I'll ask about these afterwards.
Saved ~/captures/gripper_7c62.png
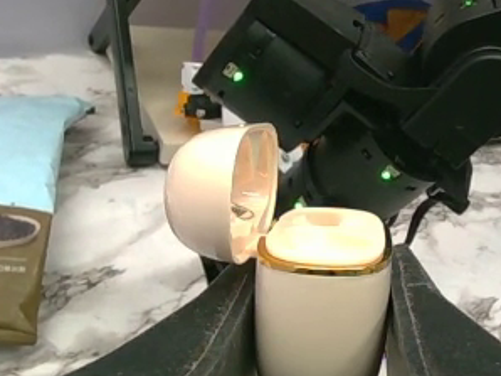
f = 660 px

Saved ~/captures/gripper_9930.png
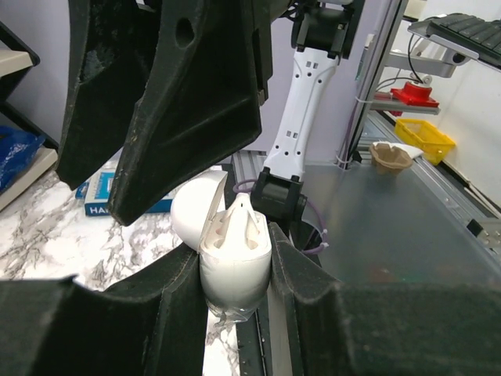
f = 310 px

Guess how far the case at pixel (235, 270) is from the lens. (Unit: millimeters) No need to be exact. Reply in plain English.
I'd estimate 92 mm.
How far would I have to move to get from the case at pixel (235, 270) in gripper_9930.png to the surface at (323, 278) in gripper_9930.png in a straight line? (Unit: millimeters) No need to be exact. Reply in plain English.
The distance is about 27 mm.
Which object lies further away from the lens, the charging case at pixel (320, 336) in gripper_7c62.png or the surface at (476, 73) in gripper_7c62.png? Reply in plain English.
The surface at (476, 73) in gripper_7c62.png, it's more distant.
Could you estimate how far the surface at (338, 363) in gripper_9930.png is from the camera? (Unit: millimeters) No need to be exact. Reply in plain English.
Somewhere near 39 mm.
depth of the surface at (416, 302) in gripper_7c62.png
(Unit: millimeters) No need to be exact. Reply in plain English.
Close to 102 mm.
